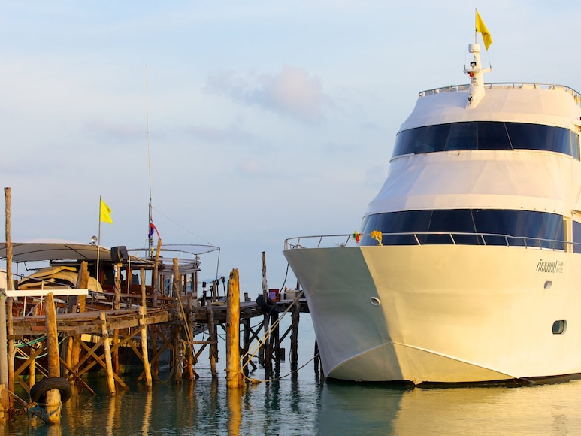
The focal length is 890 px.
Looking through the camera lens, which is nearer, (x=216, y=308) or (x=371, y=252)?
(x=371, y=252)

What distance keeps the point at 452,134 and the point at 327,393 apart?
8.48 metres

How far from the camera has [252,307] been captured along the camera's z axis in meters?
32.4

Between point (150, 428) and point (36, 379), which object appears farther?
point (36, 379)

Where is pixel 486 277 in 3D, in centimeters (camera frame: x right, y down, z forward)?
(478, 144, 2166)

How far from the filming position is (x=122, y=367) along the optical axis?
3085 cm

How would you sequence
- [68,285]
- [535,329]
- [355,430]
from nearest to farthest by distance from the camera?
[355,430] → [535,329] → [68,285]

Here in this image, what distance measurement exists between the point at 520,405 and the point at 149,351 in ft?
50.3

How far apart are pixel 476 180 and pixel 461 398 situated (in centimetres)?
649

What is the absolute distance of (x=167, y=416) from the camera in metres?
21.4

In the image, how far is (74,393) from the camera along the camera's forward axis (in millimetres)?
24821

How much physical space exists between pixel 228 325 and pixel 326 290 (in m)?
3.83

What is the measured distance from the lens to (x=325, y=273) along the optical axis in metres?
22.6

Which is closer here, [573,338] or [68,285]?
[573,338]

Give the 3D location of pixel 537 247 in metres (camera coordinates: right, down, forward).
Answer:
(6.54, 0.79, 23.53)

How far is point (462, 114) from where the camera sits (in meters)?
26.5

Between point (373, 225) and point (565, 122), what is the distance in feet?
22.3

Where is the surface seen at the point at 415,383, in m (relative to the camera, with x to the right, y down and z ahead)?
(3.17, 4.19, 22.65)

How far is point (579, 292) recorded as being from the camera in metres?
24.4

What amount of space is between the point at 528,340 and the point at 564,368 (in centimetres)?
208

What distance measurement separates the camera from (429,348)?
22.0 metres

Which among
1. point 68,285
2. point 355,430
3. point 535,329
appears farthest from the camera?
point 68,285

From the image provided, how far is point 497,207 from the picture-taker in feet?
78.4
